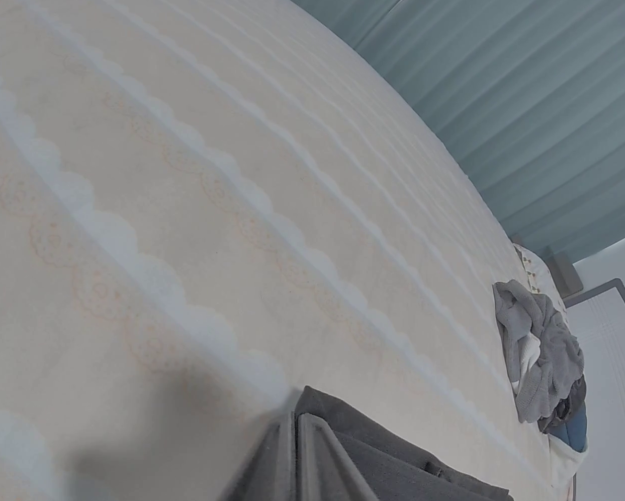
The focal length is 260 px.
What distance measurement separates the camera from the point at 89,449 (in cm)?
4.9

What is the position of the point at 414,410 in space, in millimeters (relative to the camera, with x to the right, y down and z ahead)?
(69, 103, 147)

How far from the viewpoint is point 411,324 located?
189 mm

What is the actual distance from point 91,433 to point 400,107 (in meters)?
0.90

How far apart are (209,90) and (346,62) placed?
57.4 cm

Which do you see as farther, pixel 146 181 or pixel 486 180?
pixel 486 180

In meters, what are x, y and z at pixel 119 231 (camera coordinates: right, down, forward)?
(-0.079, -0.010, 0.092)

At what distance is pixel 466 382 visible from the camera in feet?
0.68

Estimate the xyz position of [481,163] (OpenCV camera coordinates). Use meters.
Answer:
(0.883, -0.471, 1.226)

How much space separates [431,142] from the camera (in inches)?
29.46

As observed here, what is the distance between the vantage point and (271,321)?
0.384ft

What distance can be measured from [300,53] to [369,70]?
0.58 metres

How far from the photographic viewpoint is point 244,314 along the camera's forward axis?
0.11 meters

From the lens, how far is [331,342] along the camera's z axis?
0.13m

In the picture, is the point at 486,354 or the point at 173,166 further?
the point at 486,354

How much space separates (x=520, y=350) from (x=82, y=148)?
0.52 metres

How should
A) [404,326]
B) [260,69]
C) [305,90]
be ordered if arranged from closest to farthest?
[404,326]
[260,69]
[305,90]

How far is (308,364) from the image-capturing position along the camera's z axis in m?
0.12

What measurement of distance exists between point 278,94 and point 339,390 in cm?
26.0

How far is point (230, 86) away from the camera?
199 mm

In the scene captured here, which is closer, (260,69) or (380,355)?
(380,355)

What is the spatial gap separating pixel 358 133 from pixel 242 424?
1.087 feet

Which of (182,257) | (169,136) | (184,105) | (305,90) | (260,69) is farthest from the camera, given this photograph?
(305,90)
